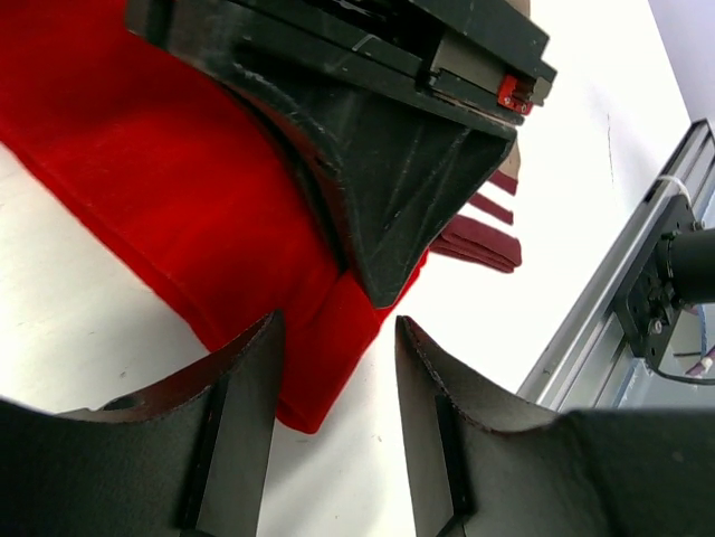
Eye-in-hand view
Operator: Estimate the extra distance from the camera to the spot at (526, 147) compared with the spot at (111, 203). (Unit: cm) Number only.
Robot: 15.9
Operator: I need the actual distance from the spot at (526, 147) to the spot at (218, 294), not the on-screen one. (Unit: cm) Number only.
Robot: 23.7
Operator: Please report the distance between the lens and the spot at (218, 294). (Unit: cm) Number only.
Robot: 15.0
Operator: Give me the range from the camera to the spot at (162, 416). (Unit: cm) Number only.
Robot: 6.4
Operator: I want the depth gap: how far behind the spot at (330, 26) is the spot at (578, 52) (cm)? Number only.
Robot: 28.4
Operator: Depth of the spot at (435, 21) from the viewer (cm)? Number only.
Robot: 9.9
